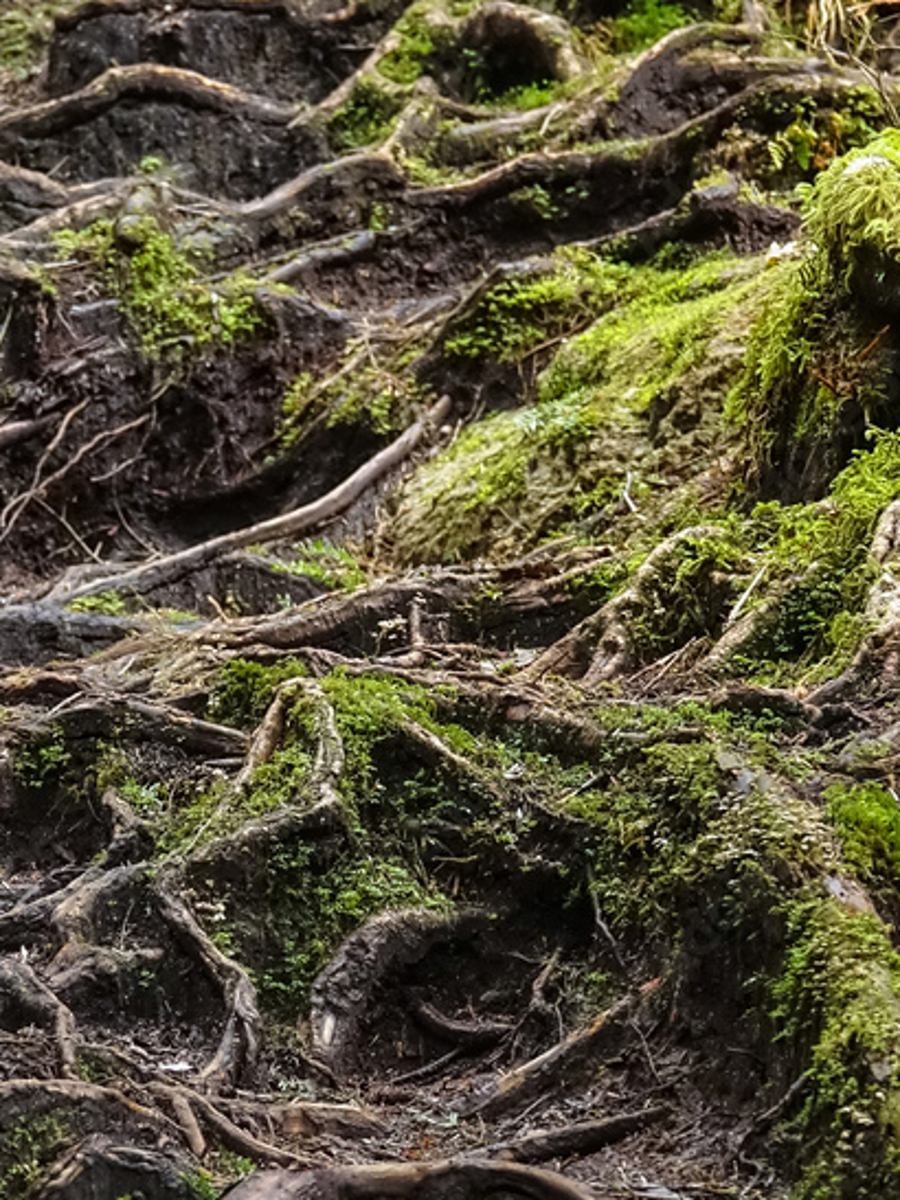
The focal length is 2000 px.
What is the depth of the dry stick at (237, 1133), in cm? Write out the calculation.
Edges: (181, 1087), (306, 1165)
Real size ≈ 36.0 cm
Size in pixels = √((306 - 181)² + (1165 - 1087)²) = 147 px
Distance from the camera = focal length · real size / size in pixels = 2000 · 36.0 / 147 = 489.8 cm
